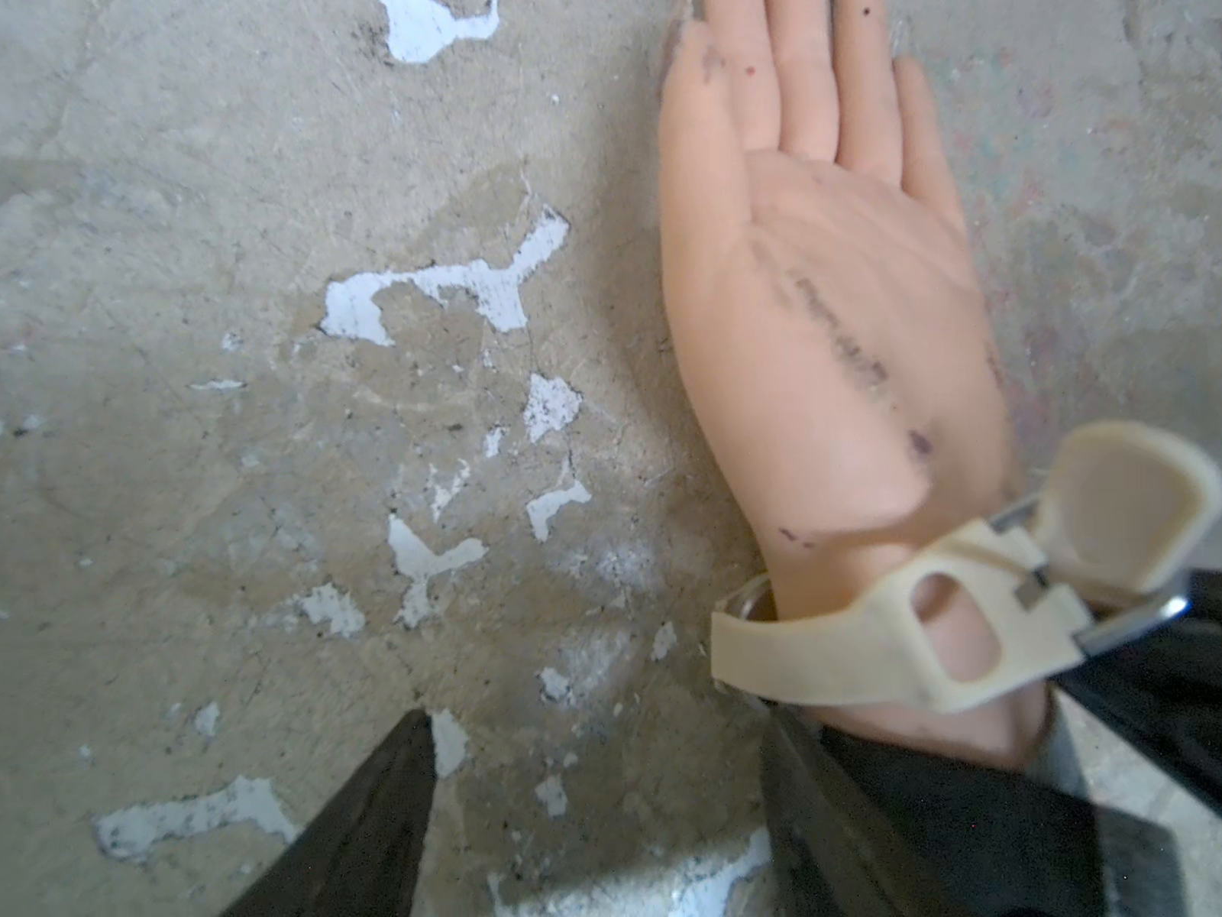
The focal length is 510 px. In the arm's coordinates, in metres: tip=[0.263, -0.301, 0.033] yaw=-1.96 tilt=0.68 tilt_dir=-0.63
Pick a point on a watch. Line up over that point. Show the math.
Watch: at (869, 649)
Where the gripper would land: (585, 706)
Error right in the picture ≈ 0.037 m
Error up in the picture ≈ 0.018 m
Picture right, in the arm's axes = (cos(yaw), sin(yaw)) = (cos(-1.96), sin(-1.96)) = (-0.379, -0.925)
Picture up, in the arm's axes = (-sin(yaw), cos(yaw)) = (0.925, -0.379)
Move = error right × picture right + error up × picture up = 0.037 × (-0.379, -0.925) + 0.018 × (0.925, -0.379) = (0.003, -0.041) m
Target = tip + move = (0.263, -0.301) + (0.003, -0.041) = (0.266, -0.342) m
Length of the move = √(0.003² + (-0.041)²) = 0.041 m
Lined up before the move (within 0.02 m)? 0.041 ≥ 0.02, so no
